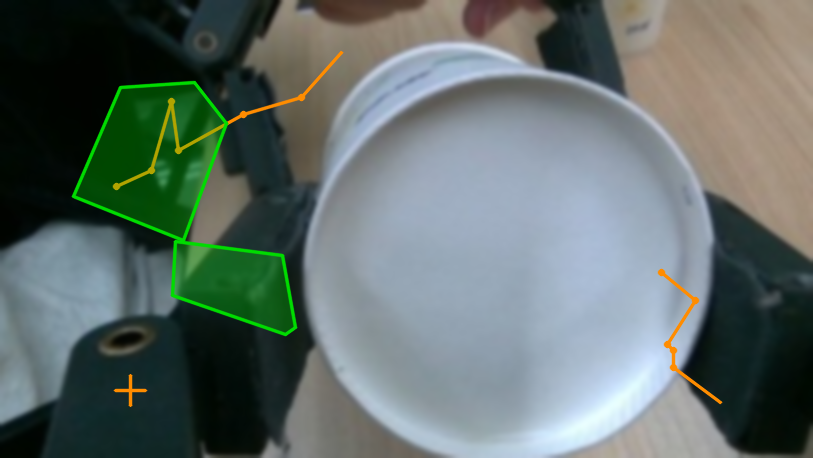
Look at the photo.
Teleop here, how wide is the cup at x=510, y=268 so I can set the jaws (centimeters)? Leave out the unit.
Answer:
5.6
